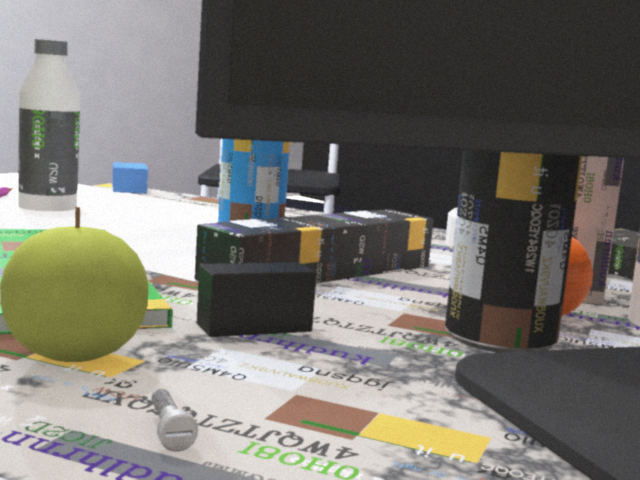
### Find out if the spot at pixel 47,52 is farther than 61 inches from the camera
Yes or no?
no

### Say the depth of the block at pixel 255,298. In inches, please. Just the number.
19.2

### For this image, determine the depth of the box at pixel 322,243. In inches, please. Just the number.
24.3

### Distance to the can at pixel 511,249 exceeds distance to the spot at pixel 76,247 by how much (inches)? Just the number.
3.0

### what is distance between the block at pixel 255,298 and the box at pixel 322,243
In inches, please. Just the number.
5.5

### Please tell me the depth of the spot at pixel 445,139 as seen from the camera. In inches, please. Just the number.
12.9

